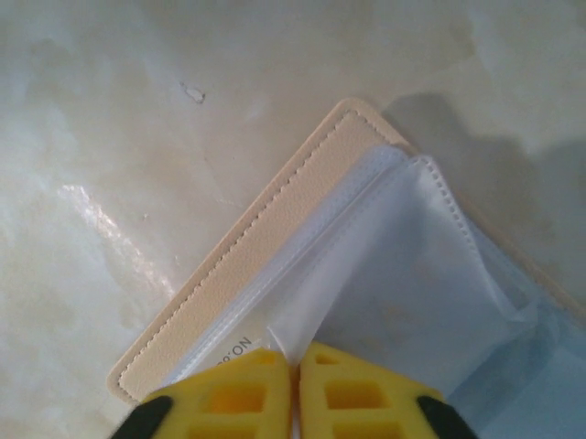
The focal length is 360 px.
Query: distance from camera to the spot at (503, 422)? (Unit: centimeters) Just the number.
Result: 9.7
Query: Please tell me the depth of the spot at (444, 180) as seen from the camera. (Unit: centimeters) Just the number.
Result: 9.8
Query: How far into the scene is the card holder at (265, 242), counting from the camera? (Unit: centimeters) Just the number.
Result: 10.1
